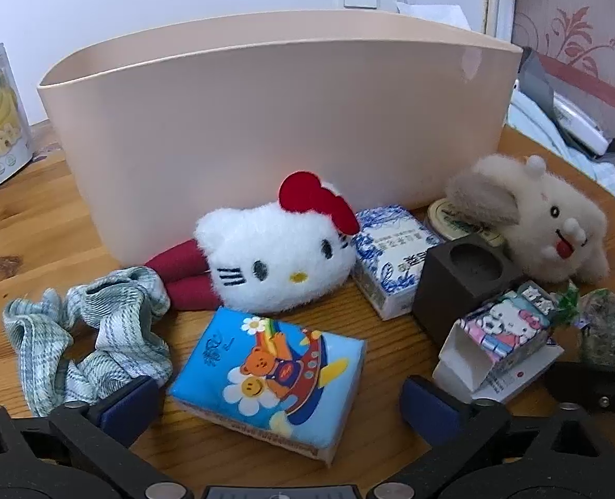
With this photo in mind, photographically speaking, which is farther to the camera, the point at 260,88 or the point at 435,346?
the point at 435,346

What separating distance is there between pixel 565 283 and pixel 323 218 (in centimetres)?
16.2

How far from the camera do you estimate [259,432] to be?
12.5 centimetres

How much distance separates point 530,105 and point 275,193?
1.559 ft

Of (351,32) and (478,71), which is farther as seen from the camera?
(351,32)

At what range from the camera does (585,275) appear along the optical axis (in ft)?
0.651

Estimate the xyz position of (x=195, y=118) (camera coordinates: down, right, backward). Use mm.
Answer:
(-55, -45, -148)

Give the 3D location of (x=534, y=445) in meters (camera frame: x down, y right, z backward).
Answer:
(0.041, 0.051, -0.067)

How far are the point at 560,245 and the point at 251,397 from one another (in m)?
0.176

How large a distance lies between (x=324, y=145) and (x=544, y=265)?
0.137m

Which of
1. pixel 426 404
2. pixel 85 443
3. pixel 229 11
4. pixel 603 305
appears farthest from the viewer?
pixel 229 11

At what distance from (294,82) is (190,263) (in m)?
0.096

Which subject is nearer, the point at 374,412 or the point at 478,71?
the point at 374,412

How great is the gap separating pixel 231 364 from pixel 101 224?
104mm

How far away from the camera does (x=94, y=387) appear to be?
0.404 feet

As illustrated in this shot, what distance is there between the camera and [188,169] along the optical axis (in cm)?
16.3

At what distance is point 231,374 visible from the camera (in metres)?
0.135

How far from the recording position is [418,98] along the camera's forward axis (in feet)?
0.600

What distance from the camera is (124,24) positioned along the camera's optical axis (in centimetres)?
46.8

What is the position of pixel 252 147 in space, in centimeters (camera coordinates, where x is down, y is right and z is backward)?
(-4.6, -2.4, -16.8)

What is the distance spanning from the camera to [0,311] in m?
0.183

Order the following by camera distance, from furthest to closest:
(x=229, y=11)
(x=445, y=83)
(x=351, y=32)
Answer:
(x=229, y=11), (x=351, y=32), (x=445, y=83)

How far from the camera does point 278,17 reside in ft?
1.012
